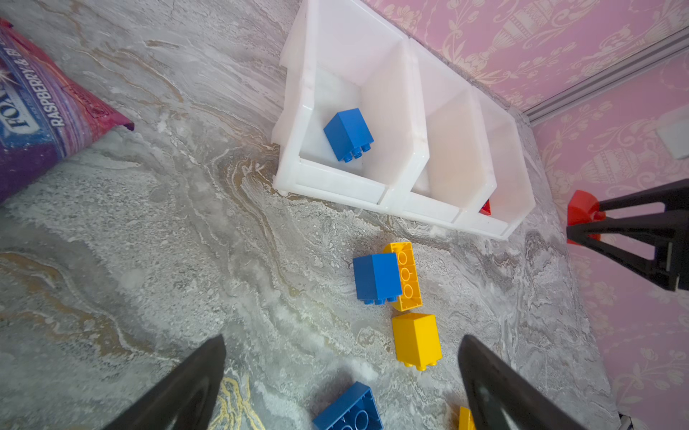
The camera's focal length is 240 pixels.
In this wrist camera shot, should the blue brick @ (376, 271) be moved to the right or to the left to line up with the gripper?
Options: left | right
left

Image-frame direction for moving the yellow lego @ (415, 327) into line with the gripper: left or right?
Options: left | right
left

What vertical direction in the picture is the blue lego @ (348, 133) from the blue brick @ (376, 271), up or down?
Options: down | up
up

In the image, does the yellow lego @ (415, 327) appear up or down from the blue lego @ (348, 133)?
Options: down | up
down

